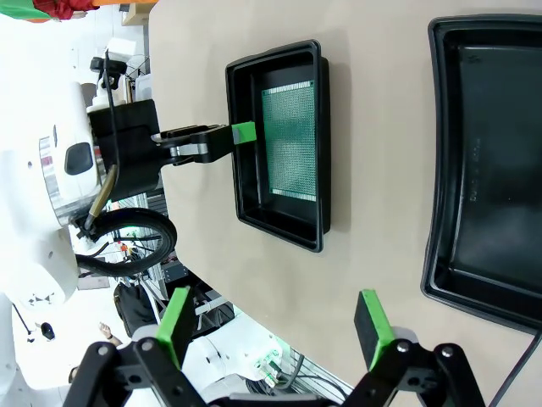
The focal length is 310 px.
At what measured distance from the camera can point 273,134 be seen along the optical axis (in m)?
0.329

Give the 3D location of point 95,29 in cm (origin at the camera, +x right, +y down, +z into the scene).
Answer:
(-177.3, -183.8, 229.9)

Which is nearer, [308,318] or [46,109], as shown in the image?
[46,109]

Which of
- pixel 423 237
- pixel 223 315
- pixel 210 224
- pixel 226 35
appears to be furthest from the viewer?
pixel 223 315

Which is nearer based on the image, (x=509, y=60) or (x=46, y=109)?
(x=509, y=60)

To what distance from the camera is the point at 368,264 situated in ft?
0.896

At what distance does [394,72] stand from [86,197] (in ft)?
0.861

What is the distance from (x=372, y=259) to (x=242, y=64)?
0.783ft

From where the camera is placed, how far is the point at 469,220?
0.185 m

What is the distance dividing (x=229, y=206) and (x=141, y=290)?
1526mm

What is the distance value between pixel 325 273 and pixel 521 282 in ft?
0.669

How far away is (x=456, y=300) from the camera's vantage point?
176 mm

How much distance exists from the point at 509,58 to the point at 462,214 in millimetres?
116

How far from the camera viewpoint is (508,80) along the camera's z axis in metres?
0.138

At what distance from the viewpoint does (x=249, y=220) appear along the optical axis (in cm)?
36.3

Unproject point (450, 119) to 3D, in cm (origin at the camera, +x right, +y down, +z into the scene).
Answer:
(11.2, -5.7, 16.0)

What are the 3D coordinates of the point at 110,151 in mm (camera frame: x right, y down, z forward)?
(-135, -51, 229)

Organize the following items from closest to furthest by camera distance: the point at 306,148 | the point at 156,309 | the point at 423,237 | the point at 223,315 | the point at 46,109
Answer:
the point at 46,109 → the point at 423,237 → the point at 306,148 → the point at 156,309 → the point at 223,315

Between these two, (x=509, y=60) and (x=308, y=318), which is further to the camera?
(x=308, y=318)

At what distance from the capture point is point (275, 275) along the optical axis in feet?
1.313

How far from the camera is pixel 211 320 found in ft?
8.726

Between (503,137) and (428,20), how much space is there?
98 mm

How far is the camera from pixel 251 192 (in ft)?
1.209
